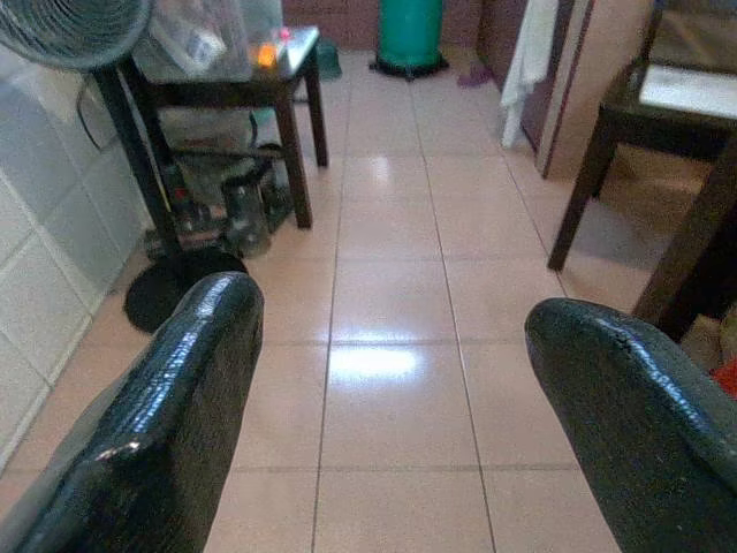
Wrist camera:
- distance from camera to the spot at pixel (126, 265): 119.4 cm
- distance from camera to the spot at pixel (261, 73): 103.1 cm
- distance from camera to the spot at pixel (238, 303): 8.8 cm
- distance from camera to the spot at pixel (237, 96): 102.9 cm
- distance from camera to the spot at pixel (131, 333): 104.4 cm
